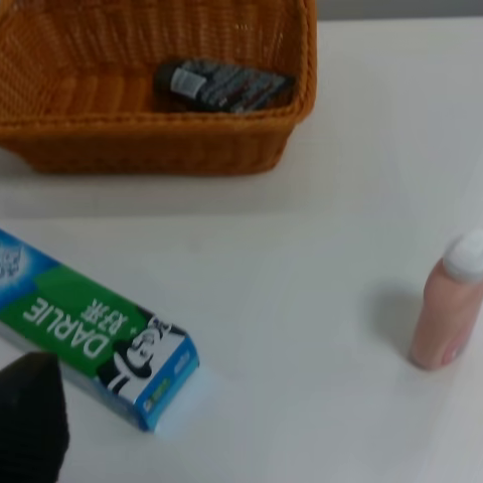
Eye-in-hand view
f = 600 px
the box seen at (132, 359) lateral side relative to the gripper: left
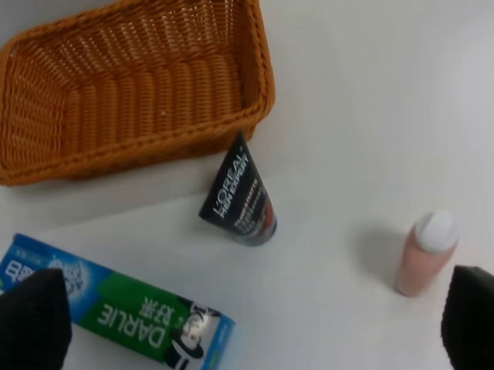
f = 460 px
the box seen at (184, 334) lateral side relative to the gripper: left
